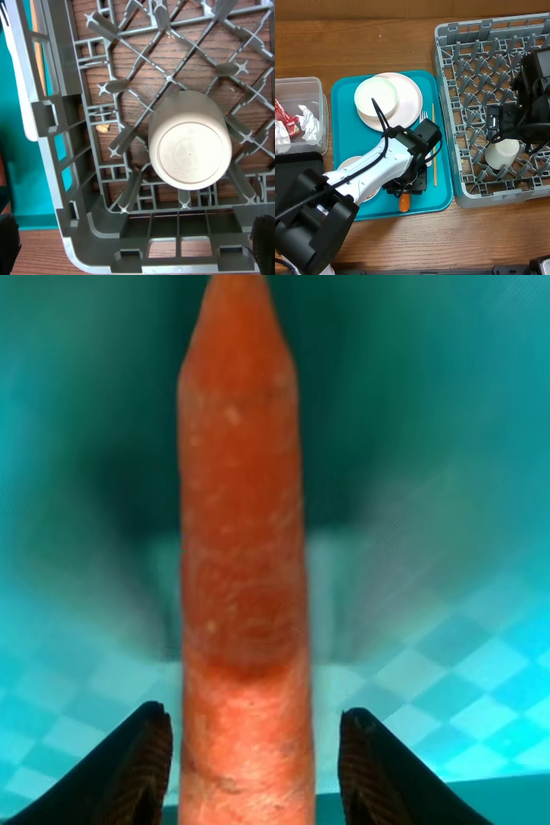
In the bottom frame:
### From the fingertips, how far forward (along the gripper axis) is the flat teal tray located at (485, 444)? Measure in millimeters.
8 mm

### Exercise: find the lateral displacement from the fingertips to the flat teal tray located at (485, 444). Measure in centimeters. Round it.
4 cm to the right

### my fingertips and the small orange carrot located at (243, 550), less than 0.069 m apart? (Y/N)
Y

